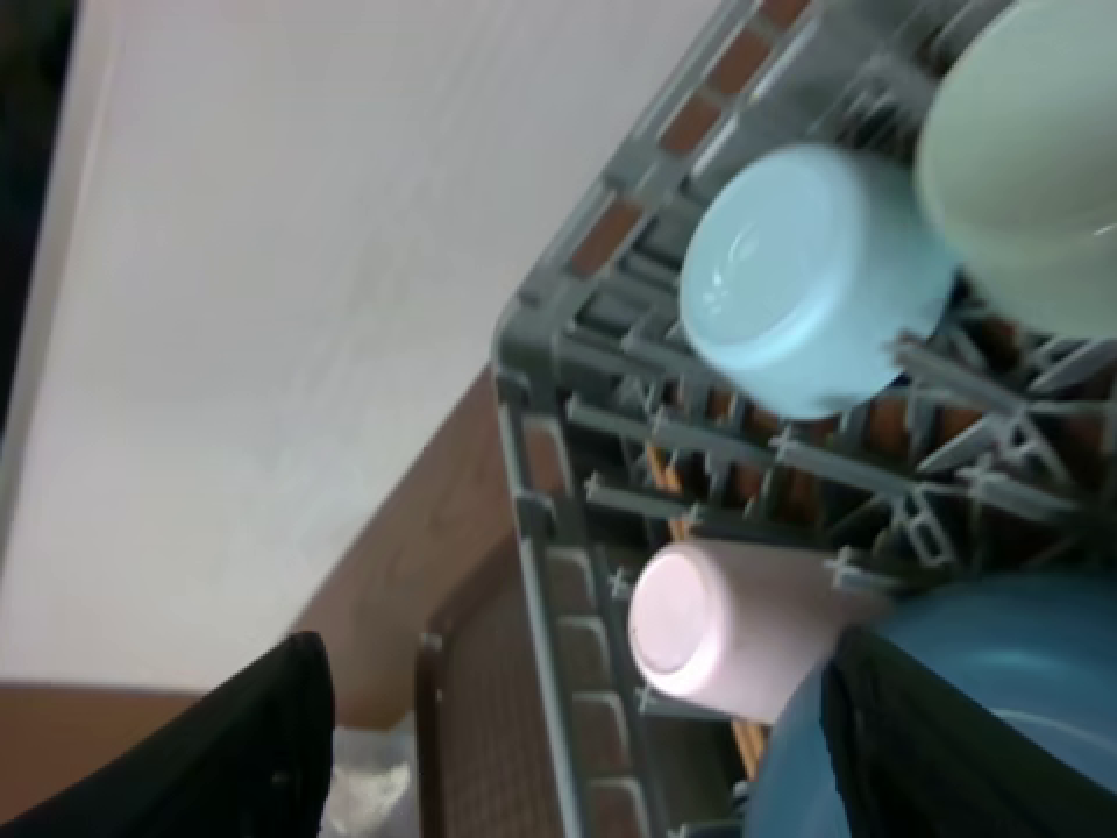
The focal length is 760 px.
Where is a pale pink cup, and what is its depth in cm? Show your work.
Location: (741, 608)
Opposite edges: (738, 715), (772, 548)
Size in pixels = sqrt((772 - 738)^2 + (715 - 548)^2) = 170 px
True size ≈ 6.1 cm
Depth = focal length * true size / size in pixels = 760 * 6.1 / 170 = 27.3 cm
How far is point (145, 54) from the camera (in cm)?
47.8
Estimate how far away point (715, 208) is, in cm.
33.6
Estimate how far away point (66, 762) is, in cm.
106.2
